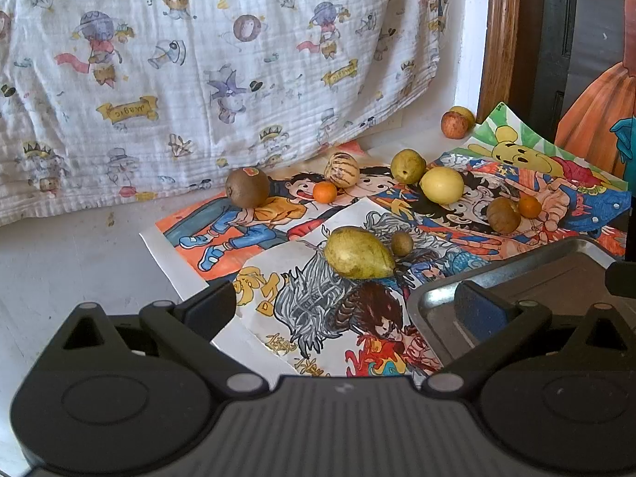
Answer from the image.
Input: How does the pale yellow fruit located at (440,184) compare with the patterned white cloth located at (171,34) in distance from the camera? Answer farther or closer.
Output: farther
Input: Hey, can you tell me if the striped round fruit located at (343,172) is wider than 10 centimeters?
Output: no
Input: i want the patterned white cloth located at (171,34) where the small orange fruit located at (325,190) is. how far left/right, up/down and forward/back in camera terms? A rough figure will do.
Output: right 17 centimeters, down 17 centimeters and forward 16 centimeters
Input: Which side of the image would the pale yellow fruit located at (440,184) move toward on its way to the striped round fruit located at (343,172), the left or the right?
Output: left
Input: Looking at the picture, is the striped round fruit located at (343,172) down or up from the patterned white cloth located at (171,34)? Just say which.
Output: down
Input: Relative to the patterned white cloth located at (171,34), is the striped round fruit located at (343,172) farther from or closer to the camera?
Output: farther
